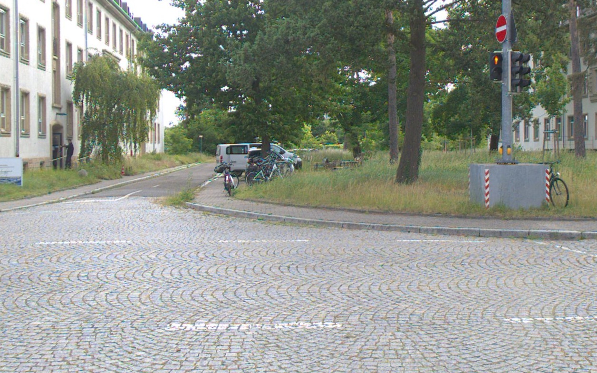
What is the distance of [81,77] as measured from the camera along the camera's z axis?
148 feet

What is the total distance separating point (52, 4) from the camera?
42950 millimetres

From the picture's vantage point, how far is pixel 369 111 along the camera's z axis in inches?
2196

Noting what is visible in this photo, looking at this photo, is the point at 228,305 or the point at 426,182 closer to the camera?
the point at 228,305

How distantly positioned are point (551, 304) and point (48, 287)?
540 centimetres

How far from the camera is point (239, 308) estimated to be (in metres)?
7.54

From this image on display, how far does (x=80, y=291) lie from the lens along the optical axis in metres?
8.42

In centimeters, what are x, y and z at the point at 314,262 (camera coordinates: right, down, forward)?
(22, 96, 1024)

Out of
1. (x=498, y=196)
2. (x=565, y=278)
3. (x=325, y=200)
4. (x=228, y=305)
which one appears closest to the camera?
(x=228, y=305)

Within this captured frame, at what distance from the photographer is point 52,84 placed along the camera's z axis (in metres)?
43.0

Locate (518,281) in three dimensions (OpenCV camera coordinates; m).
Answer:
(2.47, 1.02, 8.62)

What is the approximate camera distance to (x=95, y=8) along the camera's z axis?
54340 mm

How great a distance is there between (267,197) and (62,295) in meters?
13.5

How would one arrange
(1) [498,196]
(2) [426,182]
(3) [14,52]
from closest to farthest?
1. (1) [498,196]
2. (2) [426,182]
3. (3) [14,52]

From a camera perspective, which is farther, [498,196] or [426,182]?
[426,182]

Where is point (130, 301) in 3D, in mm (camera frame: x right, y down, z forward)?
(-1699, 1110, 7880)

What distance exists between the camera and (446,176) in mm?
24408

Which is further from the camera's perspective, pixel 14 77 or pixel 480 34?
pixel 14 77

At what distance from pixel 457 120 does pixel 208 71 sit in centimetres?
3314

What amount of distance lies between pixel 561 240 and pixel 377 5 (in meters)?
11.2

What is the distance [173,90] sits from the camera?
115ft

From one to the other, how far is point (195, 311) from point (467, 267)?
392cm

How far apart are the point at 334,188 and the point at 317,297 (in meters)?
14.6
